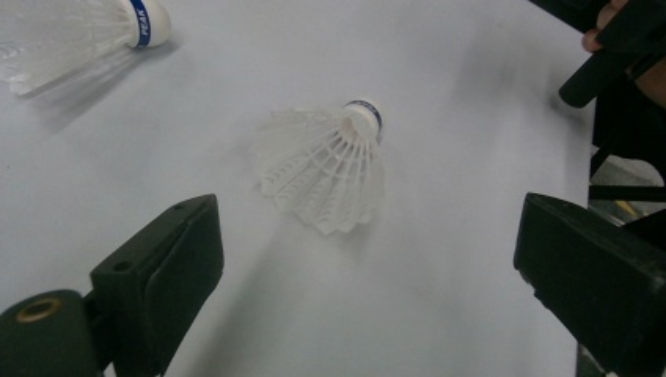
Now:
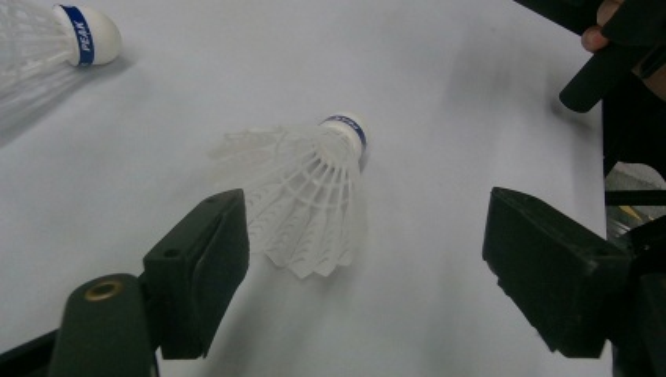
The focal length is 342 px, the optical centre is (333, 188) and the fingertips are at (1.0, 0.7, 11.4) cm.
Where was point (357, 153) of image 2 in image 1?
[374, 133]
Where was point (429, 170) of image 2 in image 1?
[436, 152]
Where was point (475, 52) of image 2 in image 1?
[483, 47]
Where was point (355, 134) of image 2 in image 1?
[374, 117]
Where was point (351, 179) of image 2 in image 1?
[369, 155]
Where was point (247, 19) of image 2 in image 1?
[276, 10]
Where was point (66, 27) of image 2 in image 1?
[130, 14]
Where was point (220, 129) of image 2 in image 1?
[257, 108]
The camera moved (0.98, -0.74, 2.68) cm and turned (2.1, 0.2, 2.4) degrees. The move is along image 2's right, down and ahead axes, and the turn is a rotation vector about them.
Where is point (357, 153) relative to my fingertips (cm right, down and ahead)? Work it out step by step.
Same point in image 1: (374, 133)
Lens distortion: small
Corrected for the turn = (374, 133) rotated by (-2.1, -0.2, -2.4) degrees = (371, 144)
Shift in x = 371 - 357 = 14 px
Pixels from centre = 371 - 333 = 38 px
Depth = (focal length · move right - pixels from centre · move ahead) / shift = (342 · 0.98 - 38 · 2.68) / 14 = (335.16 - 101.84) / 14 = 233.32 / 14 = 16.7 cm
Right of the camera = (x - centre x) · depth / focal length = (357 - 333) · 16.7 / 342 = 1.2 cm
Down from the camera = (y - centre y) · depth / focal length = (153 - 188) · 16.7 / 342 = -1.7 cm
From the fingertips = (right, down, depth) - fingertips = (1.2, -1.7, 16.7) - (1.0, 0.7, 11.4) = (0.2, -2.4, 5.3) cm
If I closed now, would that point be between the fingertips? no
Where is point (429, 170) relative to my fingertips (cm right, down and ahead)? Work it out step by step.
Same point in image 1: (436, 152)
Lens distortion: small, but the parallax is too slight for a reliable depth
Depth ≈ 19.7 cm
Right of the camera = (x - centre x) · depth / focal length = (429 - 333) · 19.7 / 342 = 5.5 cm
Down from the camera = (y - centre y) · depth / focal length = (170 - 188) · 19.7 / 342 = -1.0 cm
From the fingertips = (right, down, depth) - fingertips = (5.5, -1.0, 19.7) - (1.0, 0.7, 11.4) = (4.5, -1.7, 8.3) cm
If I closed now, would that point be between the fingertips? no
